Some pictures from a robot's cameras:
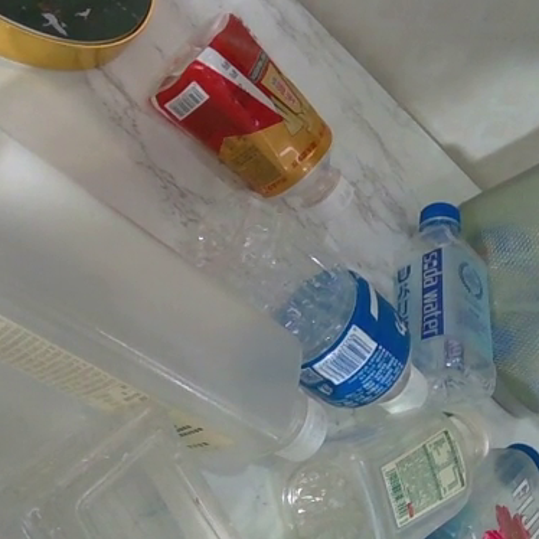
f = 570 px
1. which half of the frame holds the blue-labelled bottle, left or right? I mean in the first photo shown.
right
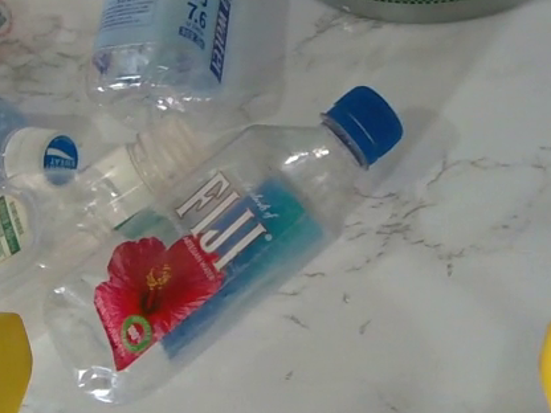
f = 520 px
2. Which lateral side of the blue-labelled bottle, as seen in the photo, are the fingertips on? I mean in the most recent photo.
right
